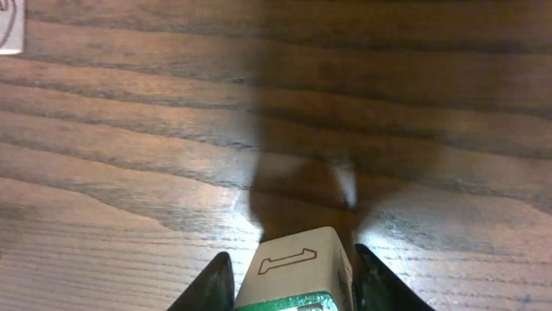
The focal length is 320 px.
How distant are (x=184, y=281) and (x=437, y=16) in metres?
0.127

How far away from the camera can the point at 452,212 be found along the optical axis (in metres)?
0.096

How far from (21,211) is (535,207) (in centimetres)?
18.8

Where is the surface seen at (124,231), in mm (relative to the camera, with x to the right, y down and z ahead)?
(-60, 30, 125)

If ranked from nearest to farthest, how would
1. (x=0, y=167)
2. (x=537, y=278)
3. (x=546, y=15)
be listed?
(x=546, y=15) → (x=537, y=278) → (x=0, y=167)

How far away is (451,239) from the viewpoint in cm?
9.9

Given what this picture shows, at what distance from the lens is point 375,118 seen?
0.092 m

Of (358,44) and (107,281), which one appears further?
(107,281)

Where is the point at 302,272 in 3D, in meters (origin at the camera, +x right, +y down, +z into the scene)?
(0.008, 0.033, 0.088)

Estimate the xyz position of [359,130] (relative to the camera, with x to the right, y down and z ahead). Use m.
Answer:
(0.025, -0.008, 0.094)

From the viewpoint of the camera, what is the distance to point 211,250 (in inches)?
4.70

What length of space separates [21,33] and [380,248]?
0.138 meters

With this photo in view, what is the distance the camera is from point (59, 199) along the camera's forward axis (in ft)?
0.413

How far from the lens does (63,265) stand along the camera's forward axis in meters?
0.139

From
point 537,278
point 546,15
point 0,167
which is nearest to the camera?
point 546,15

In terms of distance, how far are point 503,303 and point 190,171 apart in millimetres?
116

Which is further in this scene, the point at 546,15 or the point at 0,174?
the point at 0,174

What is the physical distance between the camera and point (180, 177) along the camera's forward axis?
0.366 ft

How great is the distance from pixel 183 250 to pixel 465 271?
101 mm

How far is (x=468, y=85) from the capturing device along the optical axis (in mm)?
84

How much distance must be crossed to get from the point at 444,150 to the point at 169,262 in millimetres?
107

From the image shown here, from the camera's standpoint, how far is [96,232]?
0.420 feet

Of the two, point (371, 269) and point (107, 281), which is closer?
point (371, 269)
